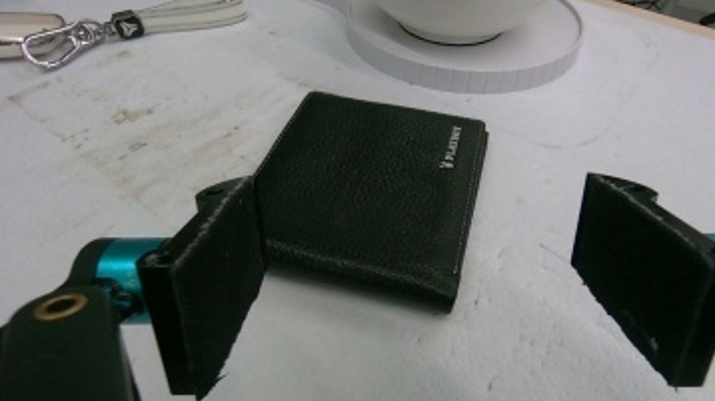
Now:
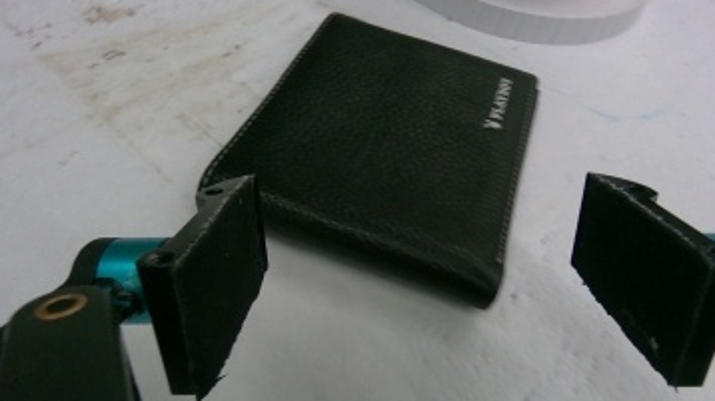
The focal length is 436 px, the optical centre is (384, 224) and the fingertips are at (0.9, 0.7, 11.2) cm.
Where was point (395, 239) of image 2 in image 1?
[368, 264]
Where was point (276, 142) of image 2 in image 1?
[270, 199]
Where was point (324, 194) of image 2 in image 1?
[309, 235]
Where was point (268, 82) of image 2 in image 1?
[262, 153]
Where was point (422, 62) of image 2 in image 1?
[386, 122]
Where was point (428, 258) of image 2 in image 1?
[396, 275]
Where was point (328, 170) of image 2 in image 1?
[312, 216]
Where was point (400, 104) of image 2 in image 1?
[369, 158]
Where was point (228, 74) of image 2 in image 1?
[230, 151]
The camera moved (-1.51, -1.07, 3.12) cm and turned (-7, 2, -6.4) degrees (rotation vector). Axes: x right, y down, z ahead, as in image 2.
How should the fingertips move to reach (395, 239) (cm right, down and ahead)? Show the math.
Match in image 1: (368, 264)
Lens distortion: small
Corrected for the turn = (368, 264) rotated by (7, -2, 6.4) degrees = (351, 208)
Shift in x = 351 − 395 = -44 px
Pixels from centre = 351 − 384 = -33 px
Depth = (focal length × move right − pixels from centre × move ahead) ÷ shift = (436 × (-1.51) − (-33) × 3.12) ÷ (-44) = (-658.36 − (-102.96)) ÷ (-44) = -555.4 ÷ (-44) = 12.6 cm
Right of the camera = (x − centre x) × depth ÷ focal length = (395 − 384) × 12.6 ÷ 436 = 0.3 cm
Down from the camera = (y − centre y) × depth ÷ focal length = (239 − 224) × 12.6 ÷ 436 = 0.4 cm
From the fingertips = (right, down, depth) − fingertips = (0.3, 0.4, 12.6) − (0.9, 0.7, 11.2) = (-0.6, -0.3, 1.4) cm
Would closing now pinch that exact spot? maybe
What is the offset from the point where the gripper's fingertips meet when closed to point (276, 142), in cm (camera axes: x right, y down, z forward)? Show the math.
Match in image 1: (270, 199)
Lens distortion: small
Corrected for the turn = (270, 199) rotated by (7, -2, 6.4) degrees = (258, 131)
Shift in x = 258 − 276 = -18 px
Pixels from centre = 258 − 384 = -126 px
Depth = (focal length × move right − pixels from centre × move ahead) ÷ shift = (436 × (-1.51) − (-126) × 3.12) ÷ (-18) = (-658.36 − (-393.12)) ÷ (-18) = -265.24 ÷ (-18) = 14.7 cm
Right of the camera = (x − centre x) × depth ÷ focal length = (276 − 384) × 14.7 ÷ 436 = -3.6 cm
Down from the camera = (y − centre y) × depth ÷ focal length = (142 − 224) × 14.7 ÷ 436 = -2.8 cm
From the fingertips = (right, down, depth) − fingertips = (-3.6, -2.8, 14.7) − (0.9, 0.7, 11.2) = (-4.5, -3.5, 3.5) cm
Would closing now pinch that exact spot? no
